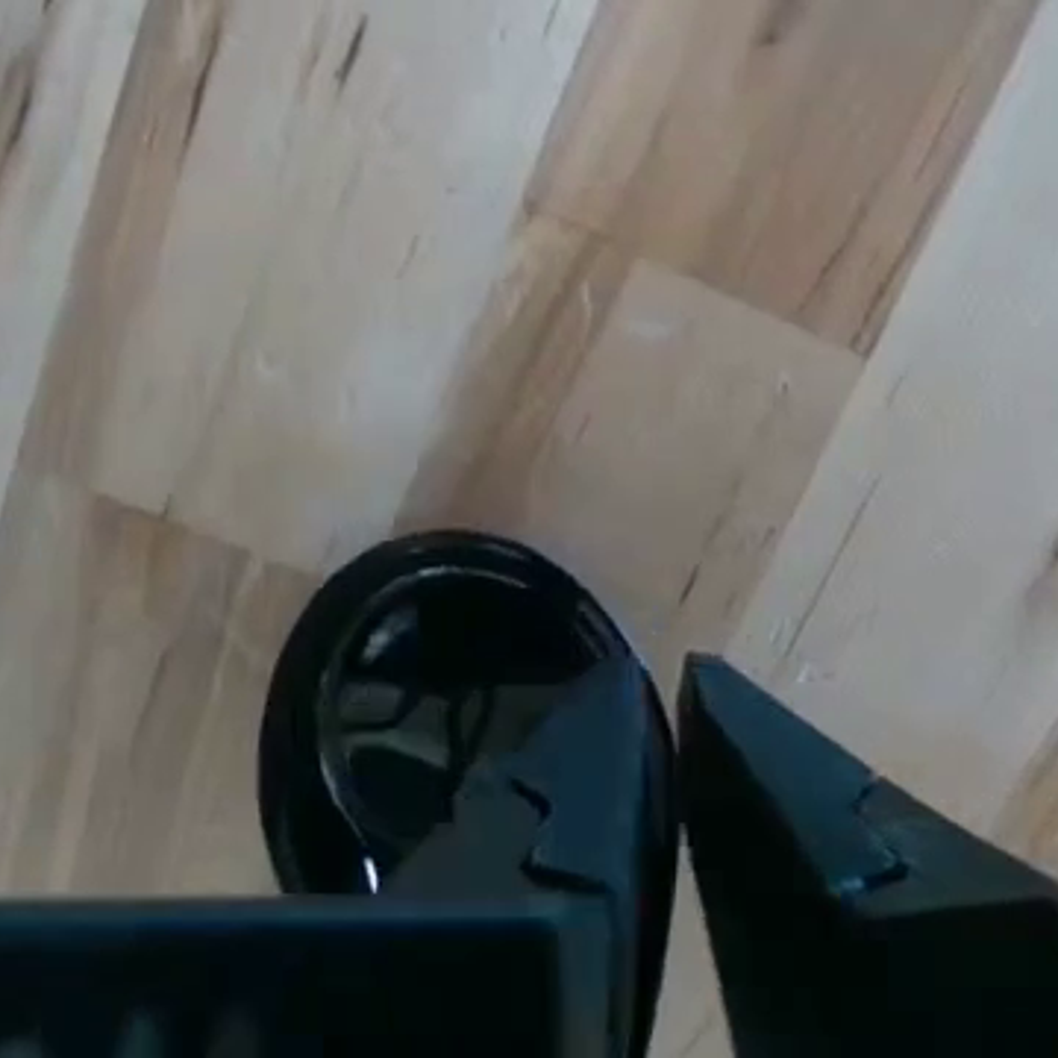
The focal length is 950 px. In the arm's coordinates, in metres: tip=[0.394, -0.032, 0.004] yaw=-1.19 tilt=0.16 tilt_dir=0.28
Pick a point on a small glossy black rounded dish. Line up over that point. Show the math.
Small glossy black rounded dish: at (427, 692)
Going straight down, the gripper lands at: (657, 659)
Offset right in the image ≈ -0.028 m
Offset up in the image ≈ -0.002 m
Image right, in the arm's axes = (cos(yaw), sin(yaw)) = (cos(-1.19), sin(-1.19)) = (0.372, -0.928)
Image up, in the arm's axes = (-sin(yaw), cos(yaw)) = (0.928, 0.372)
Move = offset right * image right + offset up * image up = -0.028 * (0.372, -0.928) + (-0.002) * (0.928, 0.372) = (-0.012, 0.025) m
New position = tip + move = (0.394, -0.032) + (-0.012, 0.025) = (0.382, -0.007) m
Length of the move = sqrt((-0.012)^2 + 0.025^2) = 0.028 m
Lined up before moving (within 0.02 m)? 0.028 >= 0.02, so no
